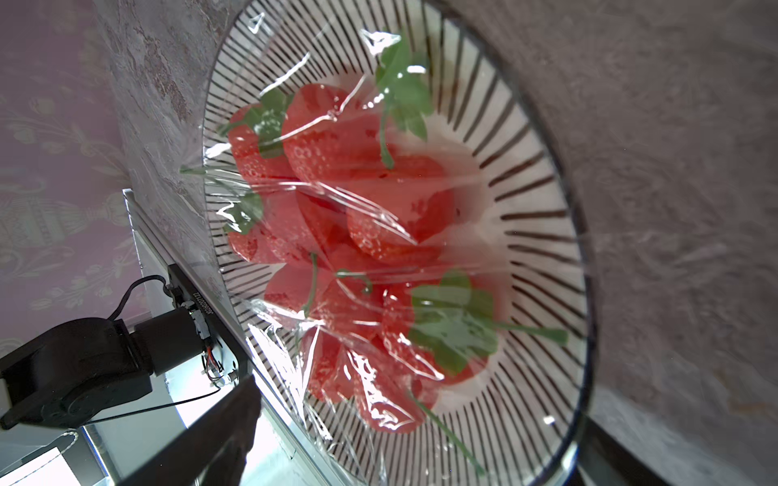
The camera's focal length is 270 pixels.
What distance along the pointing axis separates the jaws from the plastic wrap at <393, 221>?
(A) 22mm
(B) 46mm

(A)

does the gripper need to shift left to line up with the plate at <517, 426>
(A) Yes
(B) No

(B)

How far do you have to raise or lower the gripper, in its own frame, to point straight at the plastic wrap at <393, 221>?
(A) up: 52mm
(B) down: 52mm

(A)

